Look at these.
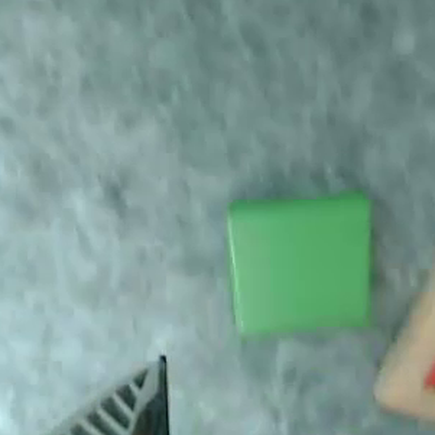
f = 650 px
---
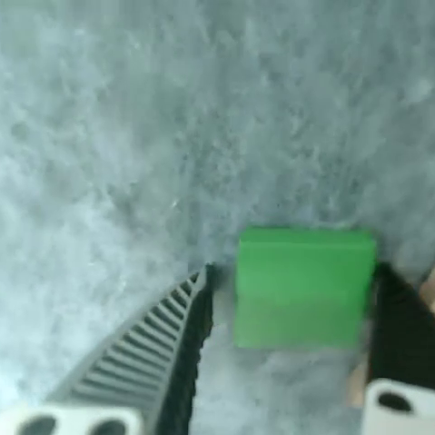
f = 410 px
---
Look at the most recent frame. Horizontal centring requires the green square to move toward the left.
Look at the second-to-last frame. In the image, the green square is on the right.
